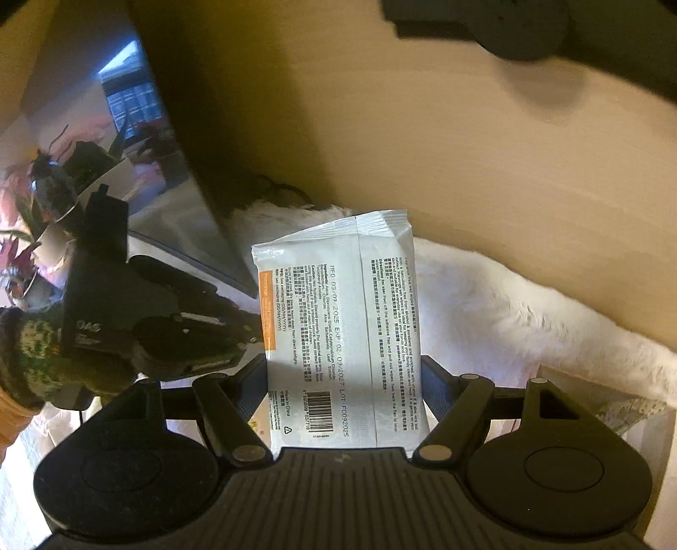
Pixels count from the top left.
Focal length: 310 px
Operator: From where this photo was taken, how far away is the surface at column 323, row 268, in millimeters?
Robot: 116 mm.
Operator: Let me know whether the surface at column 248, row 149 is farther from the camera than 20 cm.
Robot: Yes.
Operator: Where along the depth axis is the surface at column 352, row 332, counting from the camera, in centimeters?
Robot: Somewhere near 11.5 cm.
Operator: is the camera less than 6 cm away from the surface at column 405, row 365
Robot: No.
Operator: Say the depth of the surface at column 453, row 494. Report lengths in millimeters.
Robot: Maybe 44 mm.
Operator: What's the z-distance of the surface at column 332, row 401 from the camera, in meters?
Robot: I'd say 0.111 m.
